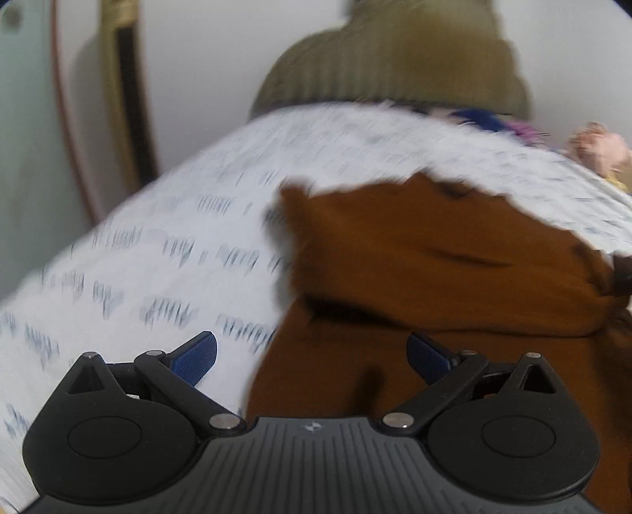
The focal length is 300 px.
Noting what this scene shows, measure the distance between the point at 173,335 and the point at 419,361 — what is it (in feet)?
0.527

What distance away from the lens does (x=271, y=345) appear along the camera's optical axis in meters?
0.179

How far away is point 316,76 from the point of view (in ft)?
3.261

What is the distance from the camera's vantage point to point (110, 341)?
17.3 cm

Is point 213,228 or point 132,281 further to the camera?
point 213,228

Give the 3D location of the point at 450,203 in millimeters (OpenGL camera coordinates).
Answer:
(175, 75, -343)

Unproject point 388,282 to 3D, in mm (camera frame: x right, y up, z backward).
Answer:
(59, -16, -226)

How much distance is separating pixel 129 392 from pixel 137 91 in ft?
2.948

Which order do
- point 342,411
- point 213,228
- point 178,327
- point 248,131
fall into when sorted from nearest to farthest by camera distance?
point 342,411 < point 178,327 < point 213,228 < point 248,131

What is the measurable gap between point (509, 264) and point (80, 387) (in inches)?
13.49

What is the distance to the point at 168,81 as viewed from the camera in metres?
0.829

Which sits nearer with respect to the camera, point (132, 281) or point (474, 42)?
point (132, 281)

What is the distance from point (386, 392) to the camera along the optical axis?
153 mm

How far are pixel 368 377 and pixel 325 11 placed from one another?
1281 millimetres

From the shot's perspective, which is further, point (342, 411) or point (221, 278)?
point (221, 278)

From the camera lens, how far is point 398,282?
228 mm

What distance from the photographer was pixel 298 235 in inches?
9.88

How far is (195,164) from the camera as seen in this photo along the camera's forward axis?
440mm

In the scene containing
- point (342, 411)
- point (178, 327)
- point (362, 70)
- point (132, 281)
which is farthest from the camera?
point (362, 70)

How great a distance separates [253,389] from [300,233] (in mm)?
138

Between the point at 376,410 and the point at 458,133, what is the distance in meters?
0.646

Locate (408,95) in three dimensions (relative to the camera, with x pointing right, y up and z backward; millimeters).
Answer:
(449, 786, -1183)

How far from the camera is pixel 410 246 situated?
270mm
